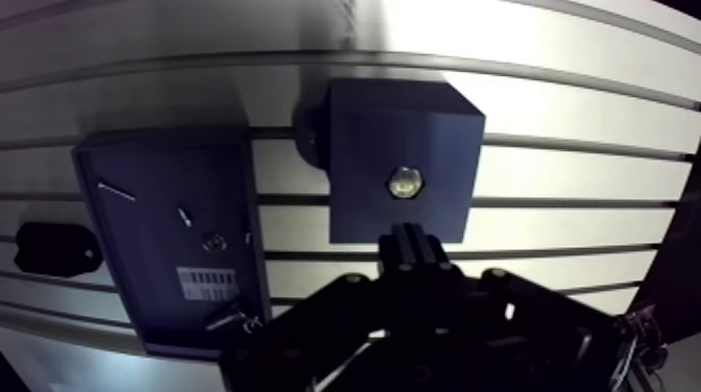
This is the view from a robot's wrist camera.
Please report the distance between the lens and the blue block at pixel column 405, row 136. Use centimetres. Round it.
roughly 18cm

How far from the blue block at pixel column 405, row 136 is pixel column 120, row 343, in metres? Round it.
roughly 0.36m

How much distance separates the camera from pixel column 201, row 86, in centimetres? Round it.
roughly 24cm

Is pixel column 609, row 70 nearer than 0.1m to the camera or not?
no

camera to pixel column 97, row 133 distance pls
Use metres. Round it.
roughly 0.25m

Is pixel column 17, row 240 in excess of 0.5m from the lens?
no

